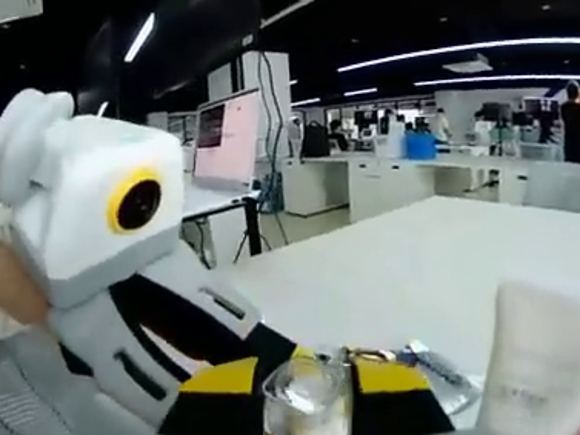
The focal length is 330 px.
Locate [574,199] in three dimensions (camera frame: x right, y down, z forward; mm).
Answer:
(993, -65, 804)

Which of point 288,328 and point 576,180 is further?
point 576,180

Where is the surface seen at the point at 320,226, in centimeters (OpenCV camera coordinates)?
(32.7, 9.8, 343.8)

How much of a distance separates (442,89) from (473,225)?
504.2 centimetres

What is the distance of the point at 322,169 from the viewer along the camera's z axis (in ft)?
12.624

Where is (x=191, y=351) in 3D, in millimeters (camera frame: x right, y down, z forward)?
(-51, 68, 151)

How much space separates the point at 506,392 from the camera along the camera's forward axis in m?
0.094

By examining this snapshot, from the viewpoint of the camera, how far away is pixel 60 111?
0.110m

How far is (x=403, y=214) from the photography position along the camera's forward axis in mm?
934

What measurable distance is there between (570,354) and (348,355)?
289mm

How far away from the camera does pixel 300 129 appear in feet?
12.843

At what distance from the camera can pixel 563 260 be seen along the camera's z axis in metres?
0.466

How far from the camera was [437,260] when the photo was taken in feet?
1.898

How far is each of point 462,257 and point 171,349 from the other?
54.0 cm

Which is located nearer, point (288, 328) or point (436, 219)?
point (288, 328)

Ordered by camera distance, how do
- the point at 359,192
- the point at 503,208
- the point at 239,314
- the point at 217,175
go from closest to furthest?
the point at 239,314, the point at 217,175, the point at 503,208, the point at 359,192

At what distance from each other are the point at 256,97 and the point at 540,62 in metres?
5.364

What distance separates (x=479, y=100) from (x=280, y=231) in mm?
3820

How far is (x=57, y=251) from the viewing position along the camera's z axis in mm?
92

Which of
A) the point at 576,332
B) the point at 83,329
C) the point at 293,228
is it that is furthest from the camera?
the point at 293,228

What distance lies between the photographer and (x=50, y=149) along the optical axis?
9.3 centimetres

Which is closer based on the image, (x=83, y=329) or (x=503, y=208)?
(x=83, y=329)

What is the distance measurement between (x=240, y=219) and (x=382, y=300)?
1844mm
